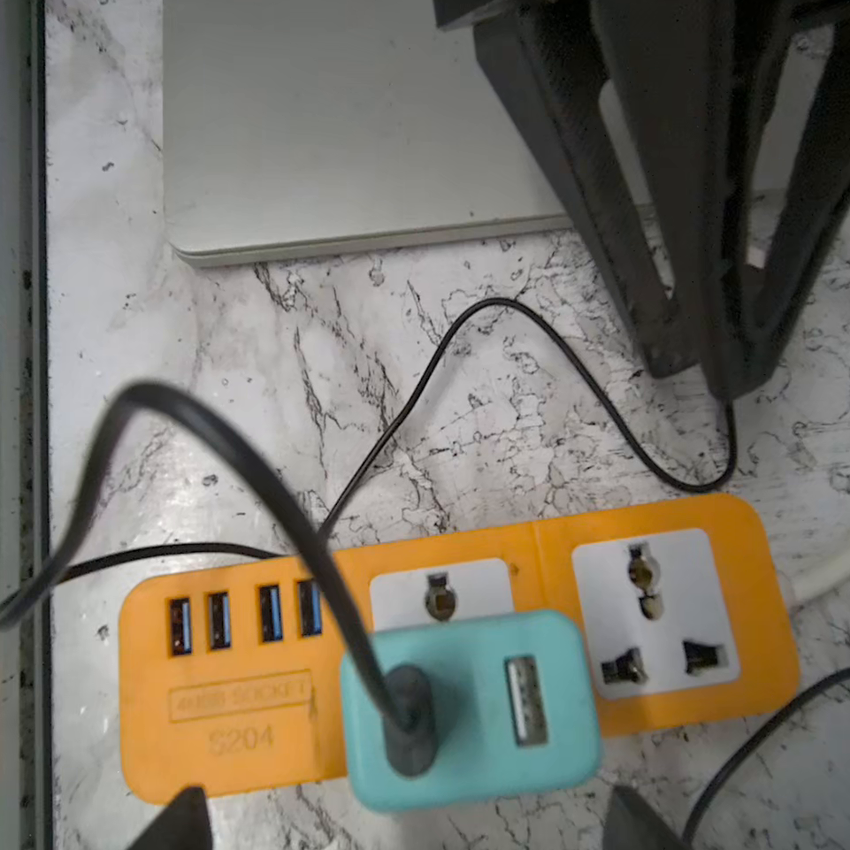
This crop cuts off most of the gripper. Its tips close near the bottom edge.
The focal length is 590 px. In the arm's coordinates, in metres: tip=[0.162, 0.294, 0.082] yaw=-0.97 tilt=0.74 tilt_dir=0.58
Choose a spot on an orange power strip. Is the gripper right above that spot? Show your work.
Orange power strip: pixel (228, 636)
Going straight down, the gripper lands at: (415, 830)
Offset right in the picture ≈ -0.045 m
Offset up in the picture ≈ 0.031 m
Picture right, in the arm's axes = (cos(yaw), sin(yaw)) = (cos(-0.97), sin(-0.97)) = (0.565, -0.825)
Picture up, in the arm's axes = (-sin(yaw), cos(yaw)) = (0.825, 0.565)
Move = offset right × picture right + offset up × picture up = -0.045 × (0.565, -0.825) + 0.031 × (0.825, 0.565) = (0.000, 0.055) m
New position = tip + move = (0.162, 0.294) + (0.000, 0.055) = (0.162, 0.349) m
Distance to move = √(0.000² + 0.055²) = 0.055 m
Lined up (within 0.02 m)? 0.055 ≥ 0.02, so no
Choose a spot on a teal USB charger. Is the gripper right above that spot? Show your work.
Teal USB charger: pixel (505, 670)
Going straight down, the gripper lands at: (415, 830)
Offset right in the picture ≈ 0.014 m
Offset up in the picture ≈ 0.023 m
Picture right, in the arm's axes = (cos(yaw), sin(yaw)) = (cos(-0.97), sin(-0.97)) = (0.565, -0.825)
Picture up, in the arm's axes = (-sin(yaw), cos(yaw)) = (0.825, 0.565)
Move = offset right × picture right + offset up × picture up = 0.014 × (0.565, -0.825) + 0.023 × (0.825, 0.565) = (0.027, 0.001) m
New position = tip + move = (0.162, 0.294) + (0.027, 0.001) = (0.189, 0.295) m
Distance to move = √(0.027² + 0.001²) = 0.027 m
Lined up (within 0.02 m)? 0.027 ≥ 0.02, so no
